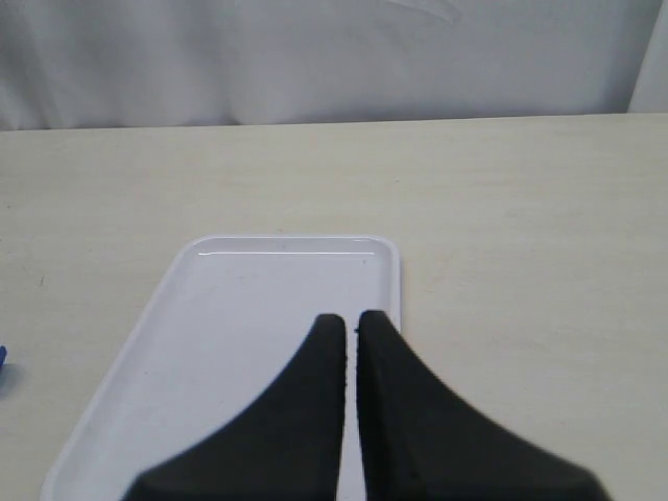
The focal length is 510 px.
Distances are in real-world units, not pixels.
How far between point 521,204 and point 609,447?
24.9 cm

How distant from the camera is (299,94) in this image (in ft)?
2.20

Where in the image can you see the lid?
[1, 354]

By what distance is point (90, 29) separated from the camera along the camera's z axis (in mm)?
651

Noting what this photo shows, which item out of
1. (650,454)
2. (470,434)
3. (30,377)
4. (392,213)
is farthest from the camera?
(392,213)

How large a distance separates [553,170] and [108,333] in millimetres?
444

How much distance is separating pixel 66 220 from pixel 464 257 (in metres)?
0.39

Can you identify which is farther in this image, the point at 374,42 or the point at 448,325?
the point at 374,42

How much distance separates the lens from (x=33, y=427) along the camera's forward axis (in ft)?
1.07

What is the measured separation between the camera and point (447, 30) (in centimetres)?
60.2

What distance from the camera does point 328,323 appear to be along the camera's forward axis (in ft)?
0.36

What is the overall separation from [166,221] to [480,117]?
0.41 meters

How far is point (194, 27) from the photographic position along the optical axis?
63.2 cm

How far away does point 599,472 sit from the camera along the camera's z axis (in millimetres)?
276

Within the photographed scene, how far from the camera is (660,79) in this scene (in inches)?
23.73

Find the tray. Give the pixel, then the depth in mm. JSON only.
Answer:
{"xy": [239, 303], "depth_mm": 407}

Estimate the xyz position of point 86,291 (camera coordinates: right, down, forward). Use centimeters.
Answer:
(-20.5, 5.1, 43.0)

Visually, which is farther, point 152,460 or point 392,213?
point 392,213

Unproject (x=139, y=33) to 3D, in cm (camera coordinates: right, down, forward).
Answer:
(-24.1, -24.5, 64.6)
